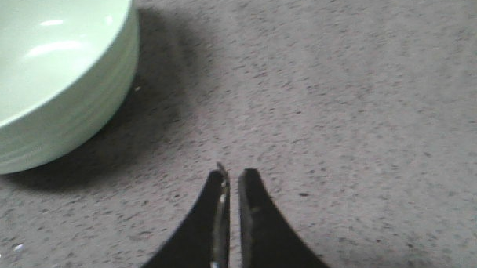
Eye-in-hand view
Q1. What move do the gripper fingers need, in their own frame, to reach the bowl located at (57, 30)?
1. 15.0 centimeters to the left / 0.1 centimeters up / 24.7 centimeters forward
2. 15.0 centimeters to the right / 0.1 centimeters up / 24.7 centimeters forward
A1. 1

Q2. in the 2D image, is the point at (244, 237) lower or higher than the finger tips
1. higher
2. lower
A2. 2

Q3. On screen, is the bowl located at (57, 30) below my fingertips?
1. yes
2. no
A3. 2

